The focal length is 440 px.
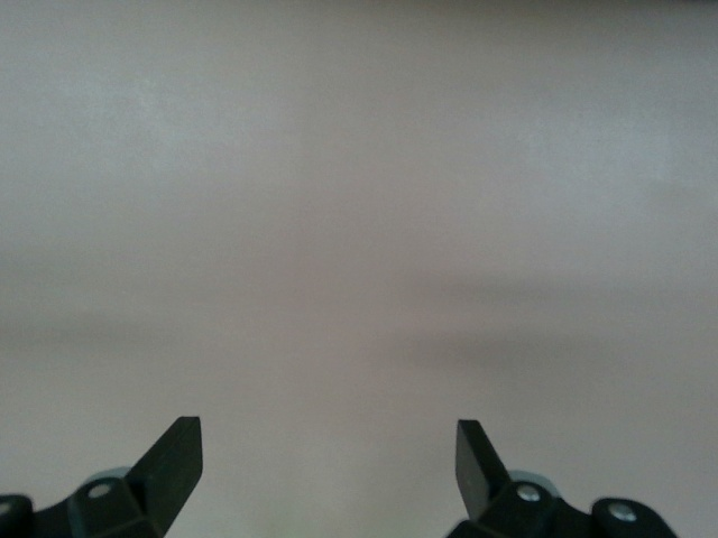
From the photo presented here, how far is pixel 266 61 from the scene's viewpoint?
20.66 inches

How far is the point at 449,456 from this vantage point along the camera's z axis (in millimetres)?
643

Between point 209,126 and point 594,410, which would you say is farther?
point 594,410

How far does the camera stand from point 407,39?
0.528 metres

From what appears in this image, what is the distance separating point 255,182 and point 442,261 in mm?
267

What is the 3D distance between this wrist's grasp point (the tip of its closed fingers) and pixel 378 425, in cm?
49.4

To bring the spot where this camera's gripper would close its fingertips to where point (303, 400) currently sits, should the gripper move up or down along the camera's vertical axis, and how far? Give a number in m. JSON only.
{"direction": "down", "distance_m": 0.125}

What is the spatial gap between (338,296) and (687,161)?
19.66 inches

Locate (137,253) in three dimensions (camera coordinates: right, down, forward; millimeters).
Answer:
(-293, -22, 563)

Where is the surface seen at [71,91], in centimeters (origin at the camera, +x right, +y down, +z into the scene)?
(-35.2, -21.8, 52.1)

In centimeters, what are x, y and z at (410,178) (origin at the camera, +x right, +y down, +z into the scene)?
(6.2, -11.9, 56.2)

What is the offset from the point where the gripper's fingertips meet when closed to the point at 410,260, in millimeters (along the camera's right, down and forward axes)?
(75, -73, 420)

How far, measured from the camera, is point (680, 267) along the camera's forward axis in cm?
60.2

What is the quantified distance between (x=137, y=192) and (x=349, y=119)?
284 mm

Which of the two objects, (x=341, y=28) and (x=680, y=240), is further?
(x=680, y=240)

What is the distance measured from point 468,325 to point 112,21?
1.921ft

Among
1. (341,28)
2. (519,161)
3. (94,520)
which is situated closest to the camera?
(94,520)

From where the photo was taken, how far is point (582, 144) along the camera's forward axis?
22.14 inches

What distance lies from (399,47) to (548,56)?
187 millimetres

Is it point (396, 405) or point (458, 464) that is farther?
point (396, 405)

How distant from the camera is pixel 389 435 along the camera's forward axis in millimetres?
632

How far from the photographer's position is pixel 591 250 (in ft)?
1.941

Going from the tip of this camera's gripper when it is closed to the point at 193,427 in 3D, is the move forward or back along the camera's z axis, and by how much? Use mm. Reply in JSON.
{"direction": "back", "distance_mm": 18}

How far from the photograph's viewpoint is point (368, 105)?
1.776ft

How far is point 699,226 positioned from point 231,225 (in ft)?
2.081

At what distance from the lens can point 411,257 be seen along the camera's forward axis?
1.911 ft

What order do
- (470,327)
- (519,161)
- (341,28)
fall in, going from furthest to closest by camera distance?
(470,327) → (519,161) → (341,28)
